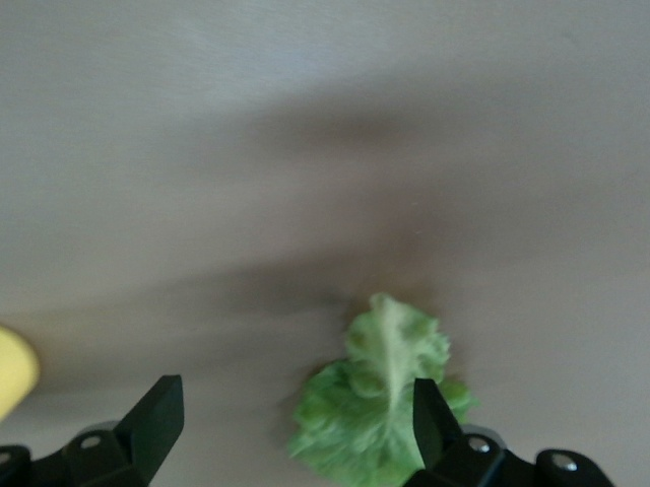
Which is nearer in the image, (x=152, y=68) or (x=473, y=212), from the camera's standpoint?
(x=152, y=68)

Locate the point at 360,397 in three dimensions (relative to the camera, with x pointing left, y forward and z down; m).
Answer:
(-0.021, 0.253, 0.098)

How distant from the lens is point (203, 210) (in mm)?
214

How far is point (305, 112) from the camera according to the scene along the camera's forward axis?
0.195m

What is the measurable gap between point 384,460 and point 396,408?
5.2cm

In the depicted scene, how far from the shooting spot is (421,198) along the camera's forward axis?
0.212m

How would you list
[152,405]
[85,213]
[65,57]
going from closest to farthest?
[152,405] < [65,57] < [85,213]

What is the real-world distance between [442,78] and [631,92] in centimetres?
9.5

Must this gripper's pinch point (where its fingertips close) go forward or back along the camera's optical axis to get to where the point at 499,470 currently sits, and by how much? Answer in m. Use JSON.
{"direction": "back", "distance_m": 0.067}

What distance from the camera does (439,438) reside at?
11.4 cm

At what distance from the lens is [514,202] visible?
21.3 centimetres

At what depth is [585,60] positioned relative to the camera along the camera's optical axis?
187 millimetres

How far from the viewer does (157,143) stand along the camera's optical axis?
0.201 m

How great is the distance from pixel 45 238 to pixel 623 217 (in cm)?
32.5

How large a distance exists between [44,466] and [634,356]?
0.313 meters

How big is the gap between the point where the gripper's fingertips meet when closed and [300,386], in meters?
0.104

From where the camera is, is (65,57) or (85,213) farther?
(85,213)

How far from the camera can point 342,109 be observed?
0.639 feet

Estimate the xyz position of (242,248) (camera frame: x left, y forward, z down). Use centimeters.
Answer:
(4.8, 22.3, 0.2)

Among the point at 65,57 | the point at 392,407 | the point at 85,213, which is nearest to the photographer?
the point at 65,57

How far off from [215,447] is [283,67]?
10.12 inches

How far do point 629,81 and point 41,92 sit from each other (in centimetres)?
28.8

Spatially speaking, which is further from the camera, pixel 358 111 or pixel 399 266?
pixel 399 266

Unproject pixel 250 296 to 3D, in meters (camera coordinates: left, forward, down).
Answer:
(0.046, 0.235, 0.031)

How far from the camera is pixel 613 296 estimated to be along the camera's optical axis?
0.775 feet

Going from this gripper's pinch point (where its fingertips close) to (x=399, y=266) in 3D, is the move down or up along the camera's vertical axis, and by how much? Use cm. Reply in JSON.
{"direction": "up", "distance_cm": 4.7}

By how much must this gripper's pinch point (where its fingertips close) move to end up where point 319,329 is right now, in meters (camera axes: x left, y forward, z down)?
(-0.006, 0.081, -0.008)
